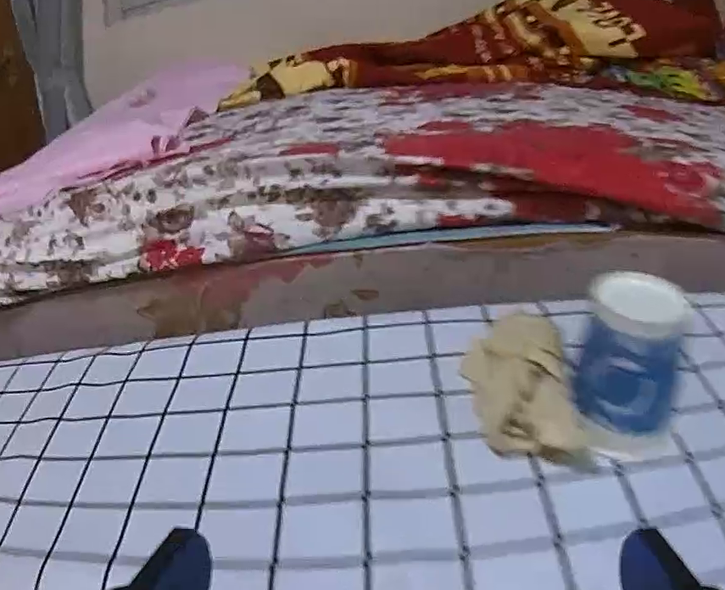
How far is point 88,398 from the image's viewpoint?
1.135 feet

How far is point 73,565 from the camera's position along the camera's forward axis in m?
0.218

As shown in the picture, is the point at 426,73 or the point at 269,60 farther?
the point at 269,60

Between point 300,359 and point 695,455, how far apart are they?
10.36 inches

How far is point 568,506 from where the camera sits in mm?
224

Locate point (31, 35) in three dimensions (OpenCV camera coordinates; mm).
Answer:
(-1201, -999, 1434)

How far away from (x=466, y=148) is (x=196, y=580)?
0.440 m

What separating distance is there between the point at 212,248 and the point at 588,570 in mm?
372

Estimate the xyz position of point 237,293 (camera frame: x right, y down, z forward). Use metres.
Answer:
(-0.111, -0.004, 0.452)

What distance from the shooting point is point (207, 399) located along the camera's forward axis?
33.1 centimetres

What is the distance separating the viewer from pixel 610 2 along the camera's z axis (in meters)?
1.133

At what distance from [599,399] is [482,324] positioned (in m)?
0.138

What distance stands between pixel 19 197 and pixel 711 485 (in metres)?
0.780

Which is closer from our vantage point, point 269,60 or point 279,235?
point 279,235

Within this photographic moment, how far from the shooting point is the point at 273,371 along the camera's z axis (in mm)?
351

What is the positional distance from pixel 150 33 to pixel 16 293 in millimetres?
1589

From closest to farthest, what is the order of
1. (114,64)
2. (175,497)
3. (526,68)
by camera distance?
(175,497) < (526,68) < (114,64)

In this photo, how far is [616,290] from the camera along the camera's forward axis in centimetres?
24.0

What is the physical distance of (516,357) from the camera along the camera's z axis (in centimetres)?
27.3

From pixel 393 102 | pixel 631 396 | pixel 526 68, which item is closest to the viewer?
pixel 631 396

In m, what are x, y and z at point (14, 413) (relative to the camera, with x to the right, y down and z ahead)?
(-0.279, 0.079, 0.338)

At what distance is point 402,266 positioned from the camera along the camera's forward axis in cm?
44.1

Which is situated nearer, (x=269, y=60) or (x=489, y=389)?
(x=489, y=389)
